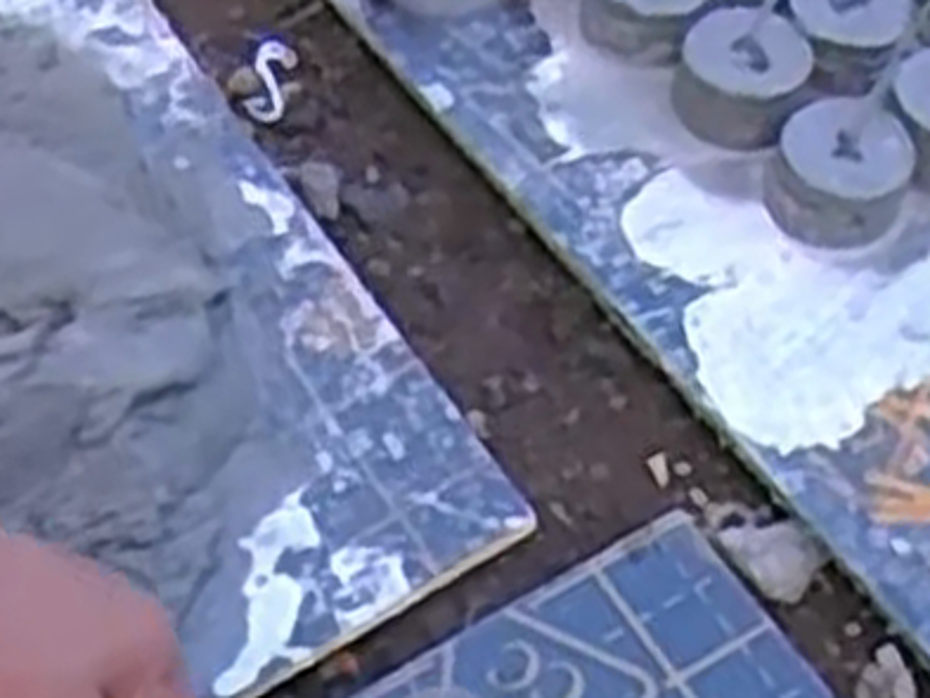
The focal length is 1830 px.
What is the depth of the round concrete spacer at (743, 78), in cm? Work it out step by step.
Edge pixels: (742, 5), (742, 152)
Actual size ~ 6.2 cm
Apparent size = 152 - 5 = 147 px
Distance from the camera = focal length * actual size / apparent size = 1830 * 6.2 / 147 = 77.2 cm
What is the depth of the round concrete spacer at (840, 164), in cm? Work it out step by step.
Edge pixels: (840, 96), (840, 250)
Actual size ~ 6.3 cm
Apparent size = 250 - 96 = 154 px
Distance from the camera = focal length * actual size / apparent size = 1830 * 6.3 / 154 = 74.9 cm
